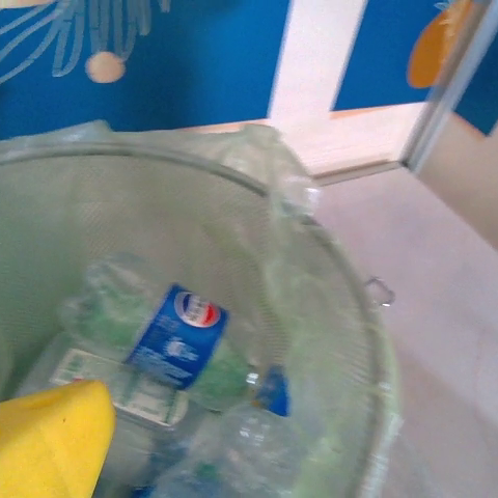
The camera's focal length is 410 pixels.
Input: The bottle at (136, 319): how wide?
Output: 5.2 cm
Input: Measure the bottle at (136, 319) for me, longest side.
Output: 11.6 cm
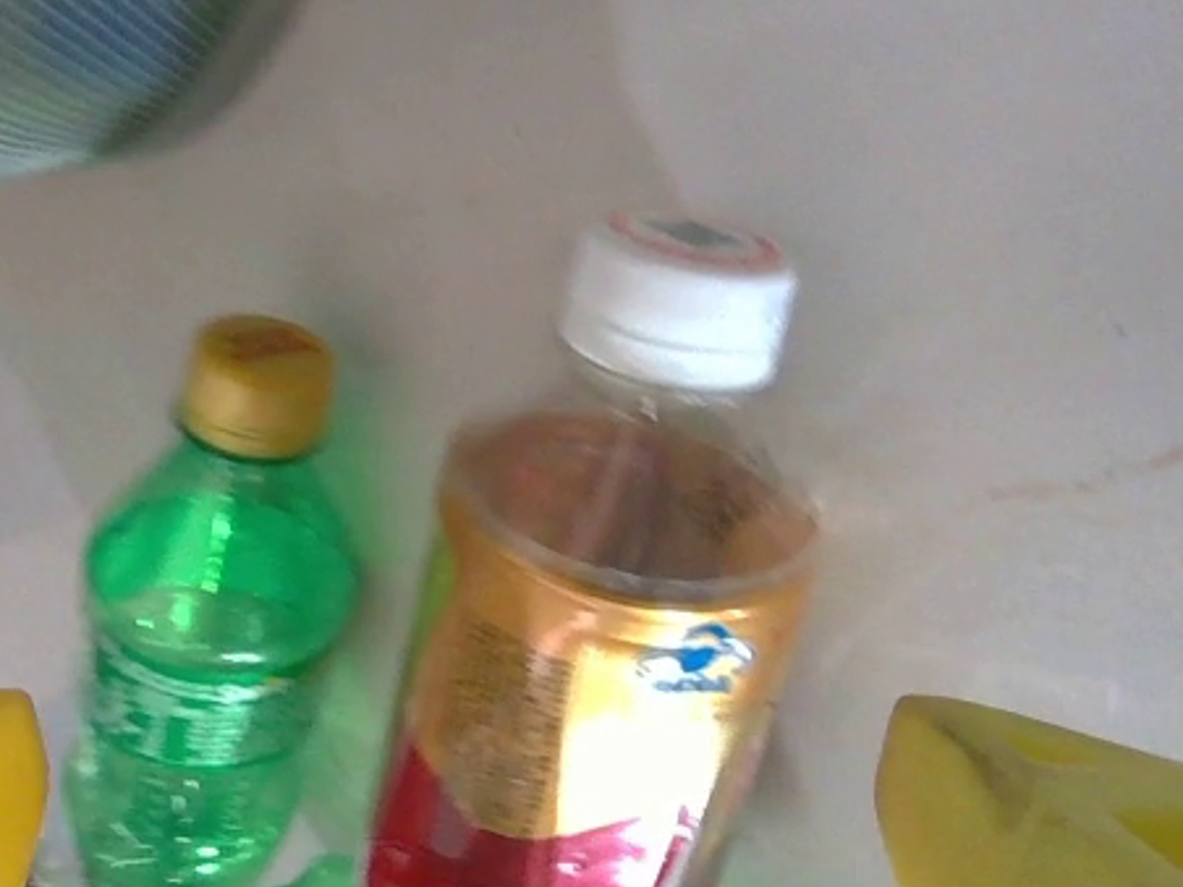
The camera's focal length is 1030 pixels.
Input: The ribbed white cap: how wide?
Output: 3.0 cm
